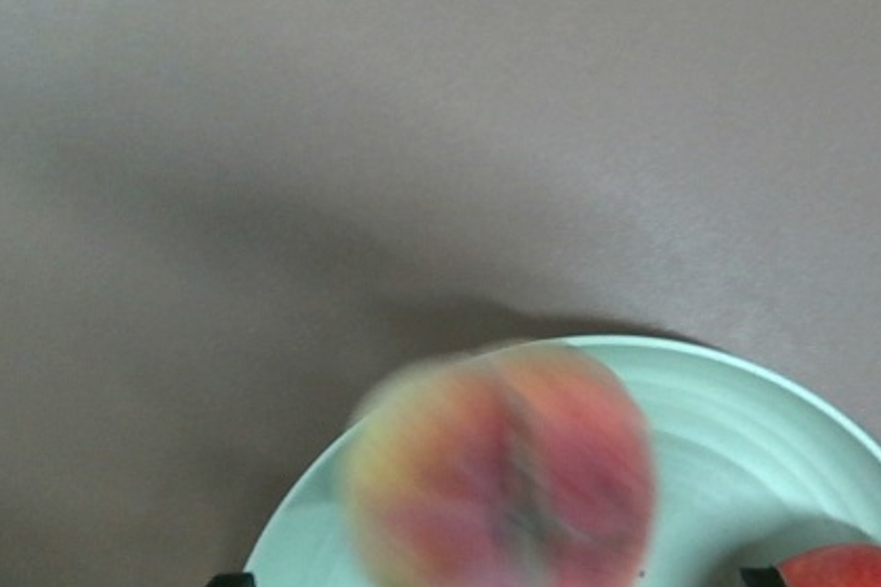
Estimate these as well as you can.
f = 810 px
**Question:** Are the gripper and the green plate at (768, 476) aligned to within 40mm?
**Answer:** no

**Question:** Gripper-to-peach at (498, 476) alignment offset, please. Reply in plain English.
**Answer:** 2mm left and 10mm up should do it.

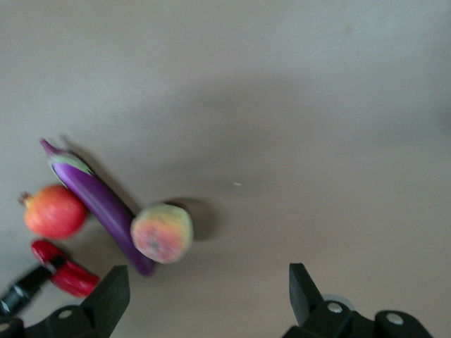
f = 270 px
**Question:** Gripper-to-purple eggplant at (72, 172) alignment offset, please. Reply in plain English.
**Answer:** 197mm left and 33mm up should do it.

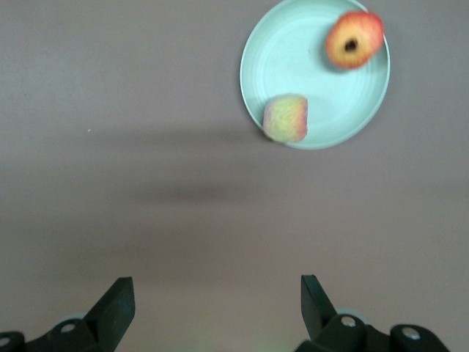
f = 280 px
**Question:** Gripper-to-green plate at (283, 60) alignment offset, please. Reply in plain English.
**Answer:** 89mm right and 210mm up should do it.

